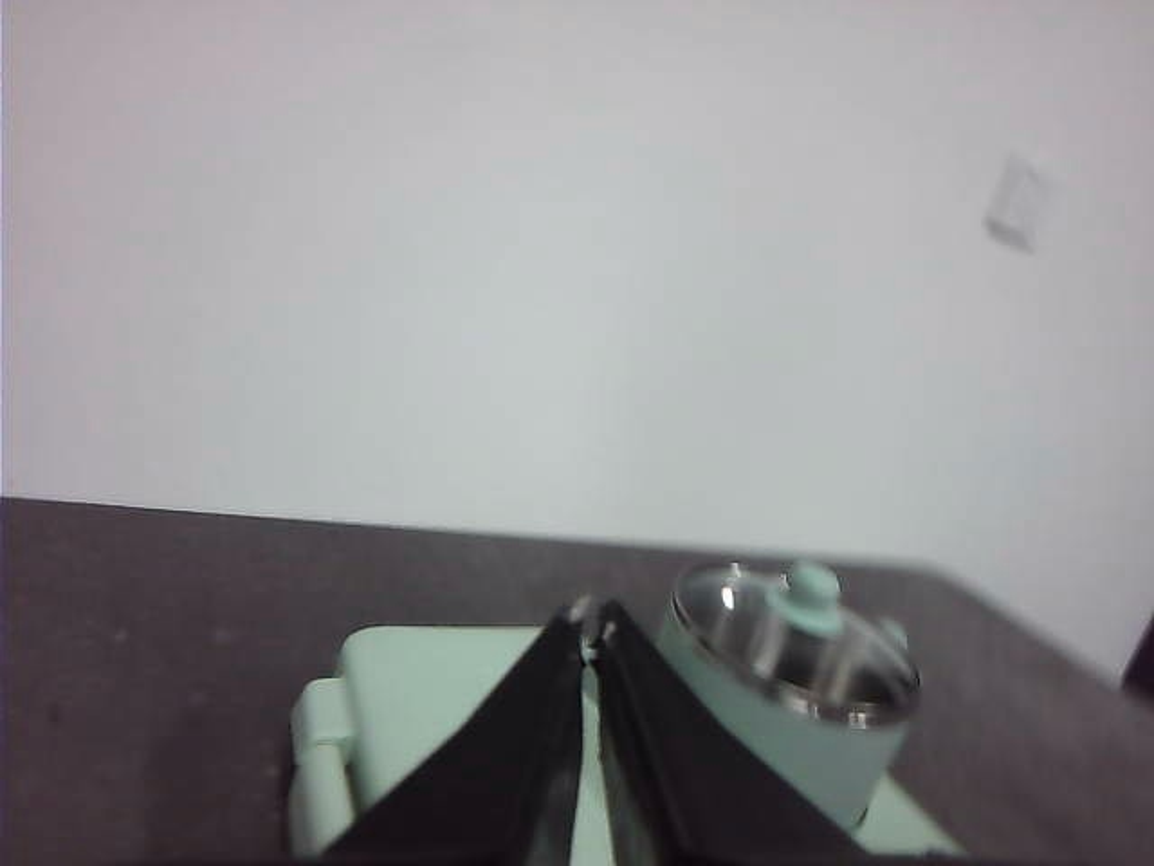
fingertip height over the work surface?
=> 12.0 in.
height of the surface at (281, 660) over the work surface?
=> 0.0 in.
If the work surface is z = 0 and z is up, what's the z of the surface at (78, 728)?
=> 0.0 in.
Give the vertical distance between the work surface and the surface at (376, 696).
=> 3.4 in.
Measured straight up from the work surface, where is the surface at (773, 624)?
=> 5.7 in.
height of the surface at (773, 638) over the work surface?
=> 5.4 in.
